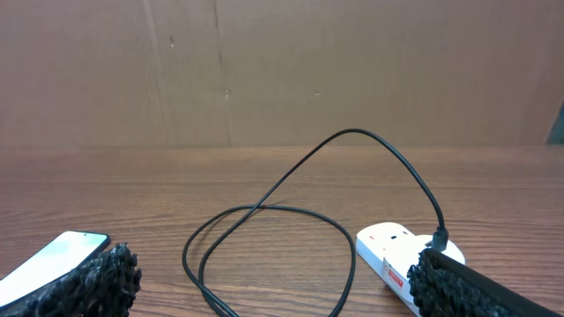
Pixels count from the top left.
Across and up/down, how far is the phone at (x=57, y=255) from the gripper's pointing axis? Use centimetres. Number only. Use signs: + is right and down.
(-27.3, 18.3)
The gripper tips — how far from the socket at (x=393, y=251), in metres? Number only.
0.217
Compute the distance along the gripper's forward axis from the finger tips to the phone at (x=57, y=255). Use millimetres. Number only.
192
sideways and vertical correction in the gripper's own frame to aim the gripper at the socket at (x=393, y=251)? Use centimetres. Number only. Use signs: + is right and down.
(10.9, 12.5)
